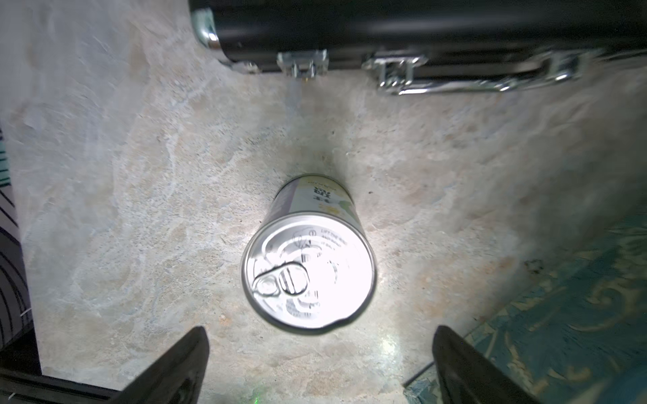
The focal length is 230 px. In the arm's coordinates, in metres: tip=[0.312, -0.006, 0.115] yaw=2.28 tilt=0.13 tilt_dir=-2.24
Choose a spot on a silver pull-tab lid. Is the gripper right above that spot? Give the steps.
Silver pull-tab lid: at (310, 259)
Going straight down, the gripper lands at: (321, 282)
Offset right in the image ≈ -0.007 m
Offset up in the image ≈ 0.014 m
Image right, in the arm's axes = (cos(yaw), sin(yaw)) = (cos(2.28), sin(2.28)) = (-0.651, 0.759)
Image up, in the arm's axes = (-sin(yaw), cos(yaw)) = (-0.759, -0.651)
Move = offset right · image right + offset up · image up = -0.007 · (-0.651, 0.759) + 0.014 · (-0.759, -0.651) = (-0.006, -0.014) m
Goal = tip + move = (0.312, -0.006) + (-0.006, -0.014) = (0.306, -0.020) m
Distance to move = √((-0.006)² + (-0.014)²) = 0.015 m
Lined up (within 0.02 m)? 0.015 < 0.02, so yes
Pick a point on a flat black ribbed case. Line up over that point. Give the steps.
Flat black ribbed case: at (420, 30)
Going straight down, the gripper lands at: (321, 282)
Offset right in the image ≈ 0.046 m
Offset up in the image ≈ 0.116 m
Image right, in the arm's axes = (cos(yaw), sin(yaw)) = (cos(2.28), sin(2.28)) = (-0.651, 0.759)
Image up, in the arm's axes = (-sin(yaw), cos(yaw)) = (-0.759, -0.651)
Move = offset right · image right + offset up · image up = 0.046 · (-0.651, 0.759) + 0.116 · (-0.759, -0.651) = (-0.118, -0.041) m
Goal = tip + move = (0.312, -0.006) + (-0.118, -0.041) = (0.194, -0.047) m
Distance to move = √((-0.118)² + (-0.041)²) = 0.125 m
Lined up to begin with (within 0.02 m)? 0.125 ≥ 0.02, so no
